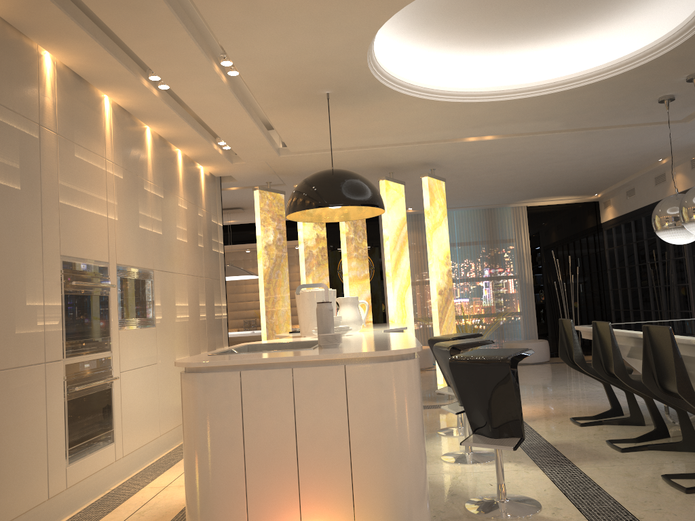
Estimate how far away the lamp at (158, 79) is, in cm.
410.2
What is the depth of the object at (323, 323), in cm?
282.0
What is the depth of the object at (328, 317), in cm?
292.6
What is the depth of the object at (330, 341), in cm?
272.7
